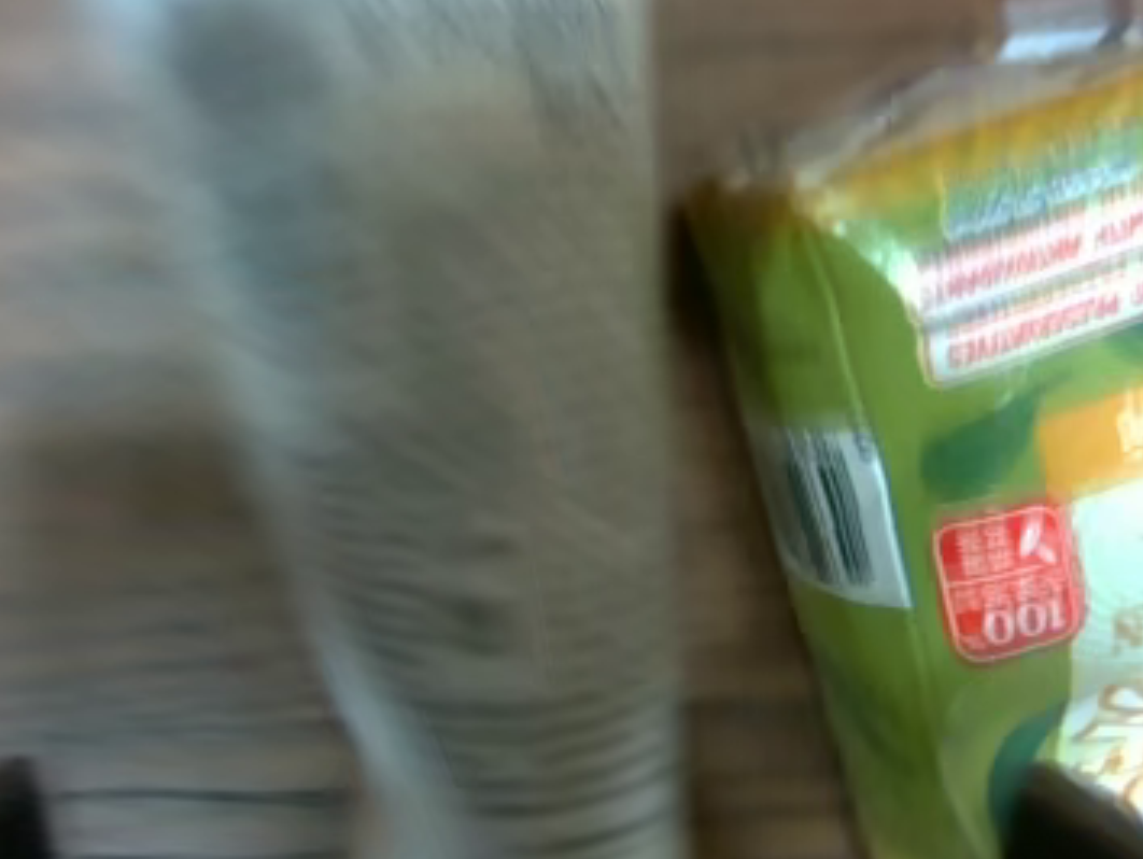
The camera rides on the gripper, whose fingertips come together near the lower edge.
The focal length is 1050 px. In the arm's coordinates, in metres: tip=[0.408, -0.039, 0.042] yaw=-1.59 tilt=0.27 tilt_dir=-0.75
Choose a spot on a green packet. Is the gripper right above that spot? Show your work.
Green packet: at (1041, 263)
Spot straight below the gripper: (457, 621)
Offset right in the image ≈ 0.053 m
Offset up in the image ≈ 0.049 m
Image right, in the arm's axes = (cos(yaw), sin(yaw)) = (cos(-1.59), sin(-1.59)) = (-0.019, -1.000)
Image up, in the arm's axes = (-sin(yaw), cos(yaw)) = (1.000, -0.019)
Move = offset right × image right + offset up × image up = 0.053 × (-0.019, -1.000) + 0.049 × (1.000, -0.019) = (0.048, -0.054) m
New position = tip + move = (0.408, -0.039) + (0.048, -0.054) = (0.456, -0.093) m
Distance to move = √(0.048² + (-0.054)²) = 0.072 m
Lined up (within 0.02 m)? 0.072 ≥ 0.02, so no
